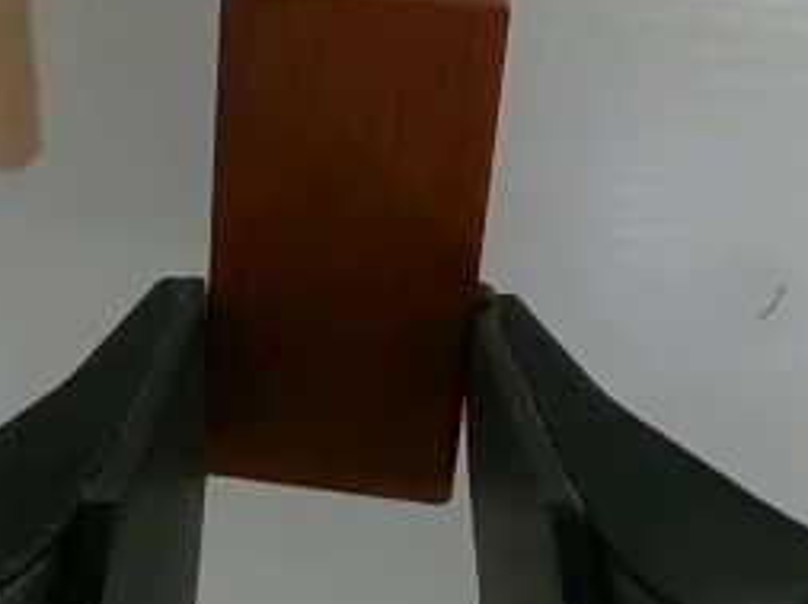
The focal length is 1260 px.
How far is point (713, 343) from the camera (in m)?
0.302
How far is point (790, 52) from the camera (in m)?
0.275
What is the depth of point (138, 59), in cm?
30.4
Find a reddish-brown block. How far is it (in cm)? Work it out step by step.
Location: (356, 43)
Opposite edges: (216, 201), (480, 229)
Size in the image = √((480 − 216)² + (229 − 201)²) = 265 px
True size ≈ 2.9 cm
Depth = focal length × true size ÷ size in the image = 1260 × 2.9 ÷ 265 = 13.8 cm
